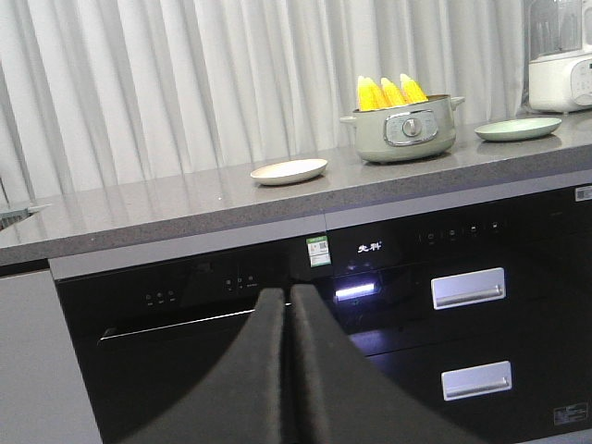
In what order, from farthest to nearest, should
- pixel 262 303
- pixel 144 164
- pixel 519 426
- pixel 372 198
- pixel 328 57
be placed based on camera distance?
1. pixel 144 164
2. pixel 328 57
3. pixel 519 426
4. pixel 372 198
5. pixel 262 303

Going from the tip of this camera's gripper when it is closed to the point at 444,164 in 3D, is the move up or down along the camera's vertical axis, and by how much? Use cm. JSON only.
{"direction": "up", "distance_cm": 11.8}

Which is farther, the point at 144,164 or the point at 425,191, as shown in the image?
the point at 144,164

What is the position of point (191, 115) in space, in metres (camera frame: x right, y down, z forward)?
(-0.316, -0.297, 1.533)

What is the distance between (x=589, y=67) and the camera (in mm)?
1342

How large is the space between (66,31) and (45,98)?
228 mm

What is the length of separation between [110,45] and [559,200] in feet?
4.455

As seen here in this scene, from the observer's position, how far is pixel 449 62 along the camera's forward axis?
1.509 meters

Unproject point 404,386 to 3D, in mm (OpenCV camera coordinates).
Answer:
(281, 431, 1090)

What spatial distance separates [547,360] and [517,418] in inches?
6.61

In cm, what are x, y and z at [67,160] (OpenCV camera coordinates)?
(-74.5, -14.8, 157.2)

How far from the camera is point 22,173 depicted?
157.1 centimetres

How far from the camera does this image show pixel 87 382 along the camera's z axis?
102.8cm

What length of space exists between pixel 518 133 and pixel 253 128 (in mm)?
821

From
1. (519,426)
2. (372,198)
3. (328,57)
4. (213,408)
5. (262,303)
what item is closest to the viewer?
(213,408)

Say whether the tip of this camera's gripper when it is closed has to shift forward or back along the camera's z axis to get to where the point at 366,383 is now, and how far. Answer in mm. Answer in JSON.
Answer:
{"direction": "back", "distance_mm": 47}

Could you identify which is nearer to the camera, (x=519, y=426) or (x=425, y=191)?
(x=425, y=191)

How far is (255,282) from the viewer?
100.7 cm

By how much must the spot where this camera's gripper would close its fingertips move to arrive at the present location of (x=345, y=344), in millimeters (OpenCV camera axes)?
(11, -3, -33)

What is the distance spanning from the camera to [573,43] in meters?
1.424

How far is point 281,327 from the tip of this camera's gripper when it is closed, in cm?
2.7

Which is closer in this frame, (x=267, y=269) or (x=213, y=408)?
(x=213, y=408)

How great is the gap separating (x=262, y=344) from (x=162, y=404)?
109.3 centimetres

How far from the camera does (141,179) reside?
1.589 metres

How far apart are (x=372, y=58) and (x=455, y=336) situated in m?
0.900

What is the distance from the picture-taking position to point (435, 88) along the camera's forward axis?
156.0cm

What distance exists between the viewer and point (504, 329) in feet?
3.501
